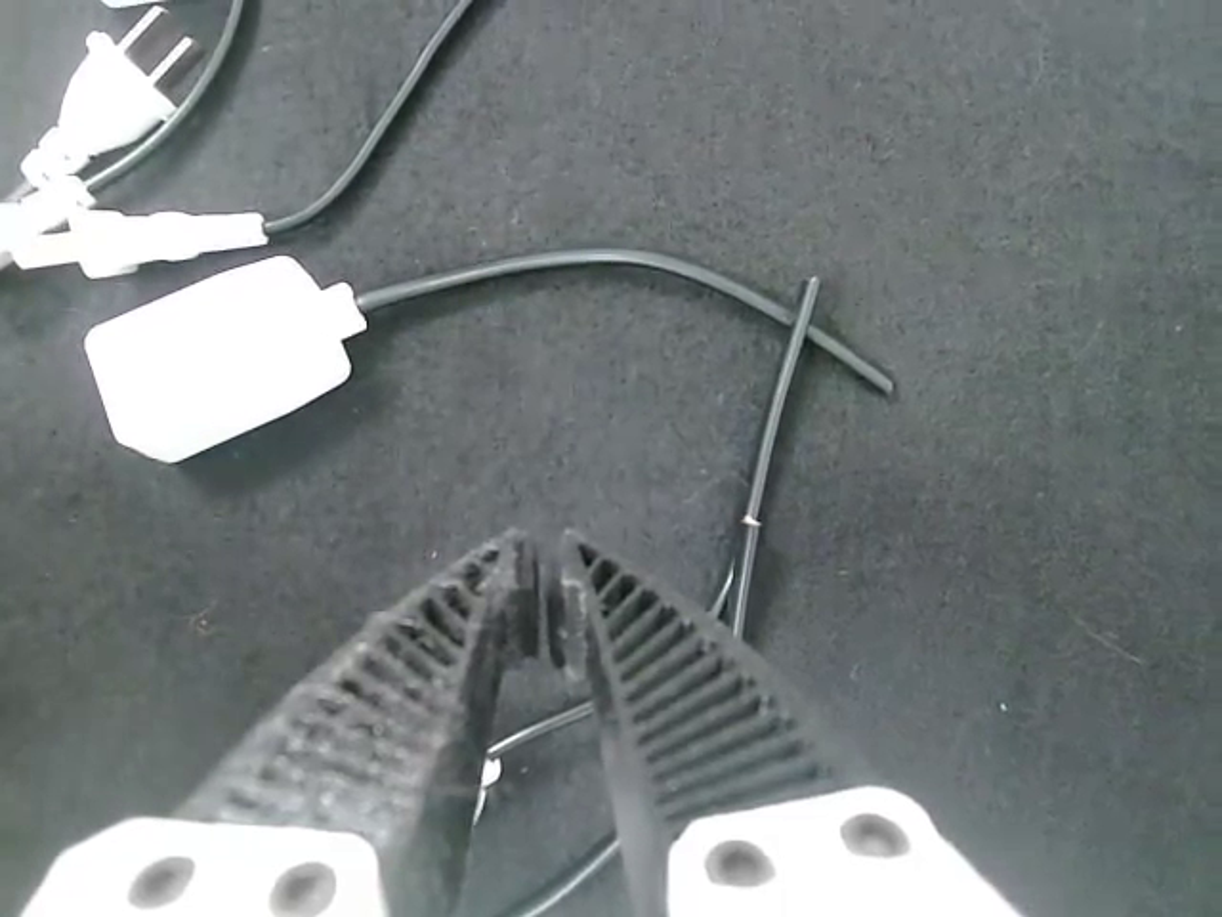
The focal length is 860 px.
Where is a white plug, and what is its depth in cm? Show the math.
Position in the image: (239, 348)
Opposite edges: (106, 407), (354, 301)
Size in the image = sqrt((354 - 106)**2 + (407 - 301)**2) = 270 px
True size ~ 5.6 cm
Depth = focal length * true size / size in the image = 860 * 5.6 / 270 = 17.8 cm
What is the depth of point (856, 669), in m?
0.181
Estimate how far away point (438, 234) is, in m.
0.204
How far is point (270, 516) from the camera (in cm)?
19.7
